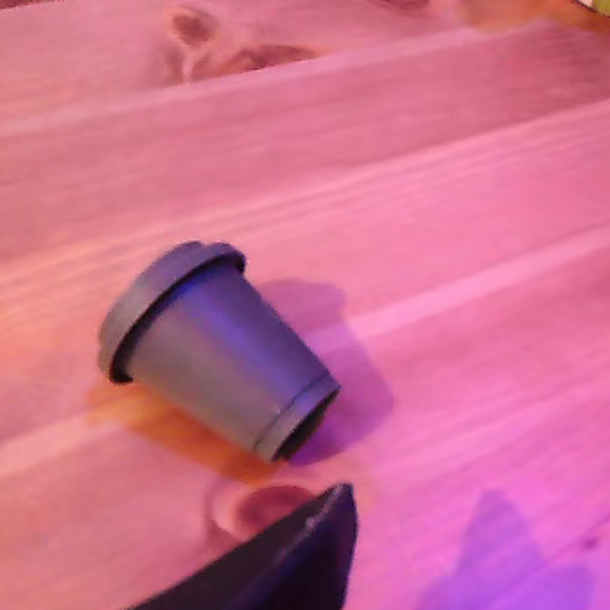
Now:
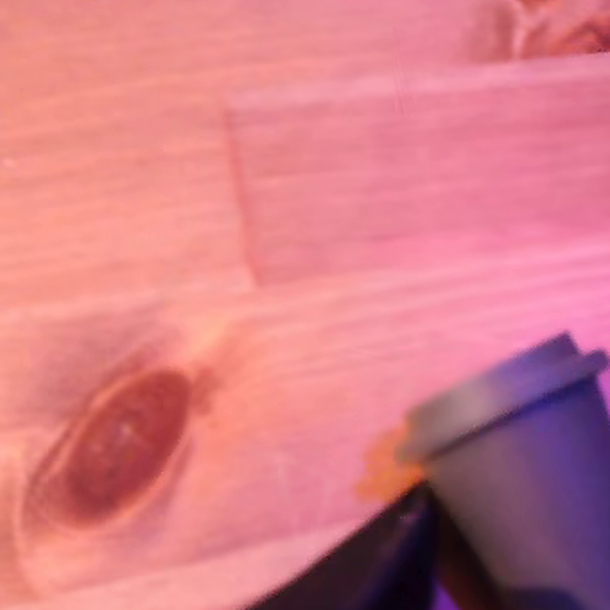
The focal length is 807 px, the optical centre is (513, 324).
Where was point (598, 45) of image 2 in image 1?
[254, 65]
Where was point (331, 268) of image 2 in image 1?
[48, 244]
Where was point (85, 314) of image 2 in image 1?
out of view
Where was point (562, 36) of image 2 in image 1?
[223, 62]
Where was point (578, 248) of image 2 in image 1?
[253, 202]
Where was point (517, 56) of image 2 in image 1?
[188, 79]
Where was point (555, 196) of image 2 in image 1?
[230, 170]
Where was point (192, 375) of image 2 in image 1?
out of view
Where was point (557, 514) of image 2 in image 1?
[222, 341]
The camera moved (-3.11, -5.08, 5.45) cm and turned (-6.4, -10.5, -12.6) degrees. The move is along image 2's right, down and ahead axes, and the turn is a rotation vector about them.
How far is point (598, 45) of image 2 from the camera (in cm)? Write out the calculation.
Same point in image 1: (254, 65)
Lens distortion: small
Without the rotation = (254, 65) rotated by (6.4, 10.5, 12.6) degrees = (473, -63)
Shift in x = 473 - 598 = -125 px
Pixels from centre = 473 - 513 = -40 px
Depth = (focal length · move right - pixels from centre · move ahead) / shift = (807 · (-3.11) - (-40) · 5.45) / (-125) = (-2509.77 - (-218)) / (-125) = -2291.77 / (-125) = 18.3 cm
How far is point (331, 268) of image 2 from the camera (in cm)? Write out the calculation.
Same point in image 1: (48, 244)
Lens distortion: small
Without the rotation = (48, 244) rotated by (6.4, 10.5, 12.6) degrees = (255, 83)
Shift in y = 83 - 268 = -185 px
Pixels from centre = 83 - 324 = -241 px
Depth = (focal length · move down - pixels from centre · move ahead) / shift = (807 · (-5.08) - (-241) · 5.45) / (-185) = (-4099.56 - (-1313.45)) / (-185) = -2786.11 / (-185) = 15.1 cm
